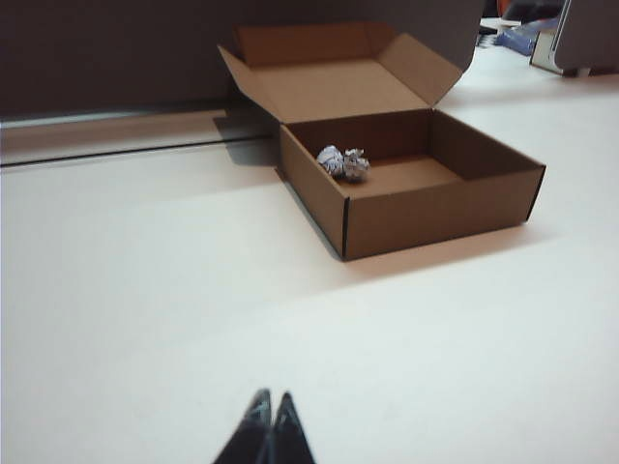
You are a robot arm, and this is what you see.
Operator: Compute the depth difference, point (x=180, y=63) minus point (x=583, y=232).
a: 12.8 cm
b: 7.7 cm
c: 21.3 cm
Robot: c: 21.3 cm
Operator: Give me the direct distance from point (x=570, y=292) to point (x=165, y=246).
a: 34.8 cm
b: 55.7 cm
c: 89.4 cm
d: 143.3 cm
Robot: a: 34.8 cm
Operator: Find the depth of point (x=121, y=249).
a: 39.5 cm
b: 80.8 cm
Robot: a: 39.5 cm
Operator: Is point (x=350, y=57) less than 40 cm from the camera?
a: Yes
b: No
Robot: b: No
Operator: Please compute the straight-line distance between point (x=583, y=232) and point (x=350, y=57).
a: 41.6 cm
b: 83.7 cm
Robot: a: 41.6 cm
